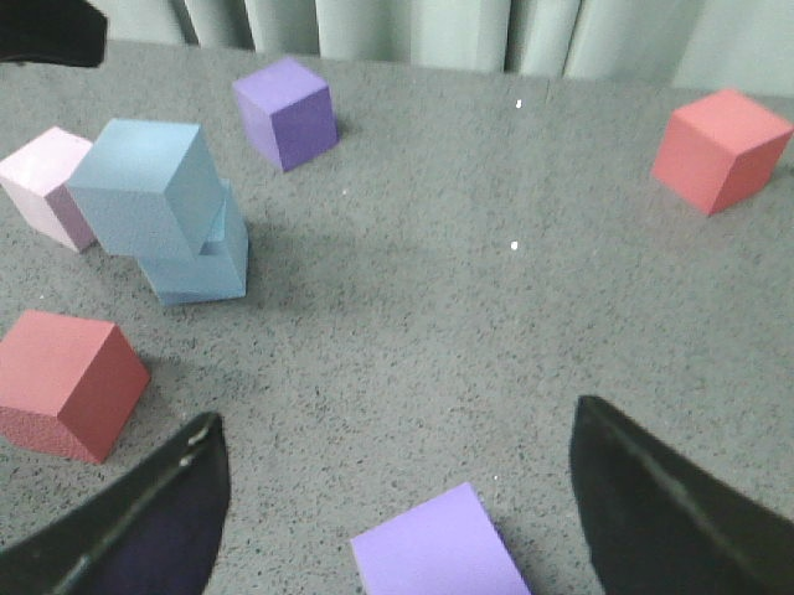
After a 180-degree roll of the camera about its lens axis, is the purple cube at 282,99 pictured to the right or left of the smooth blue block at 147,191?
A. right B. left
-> B
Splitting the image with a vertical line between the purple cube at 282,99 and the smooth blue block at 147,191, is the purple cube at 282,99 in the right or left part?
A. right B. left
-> A
